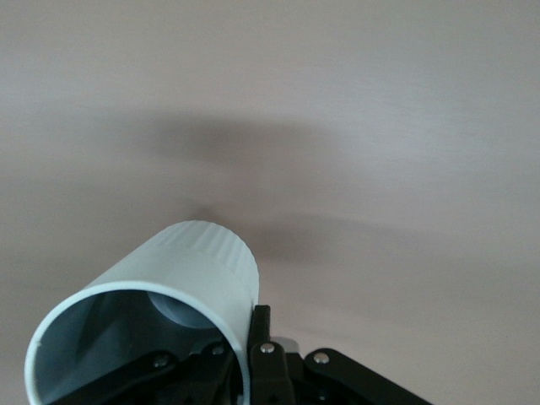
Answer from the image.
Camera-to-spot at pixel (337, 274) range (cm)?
~28.8 centimeters.

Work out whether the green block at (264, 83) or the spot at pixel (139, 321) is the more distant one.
I don't see the green block anywhere in the frame.

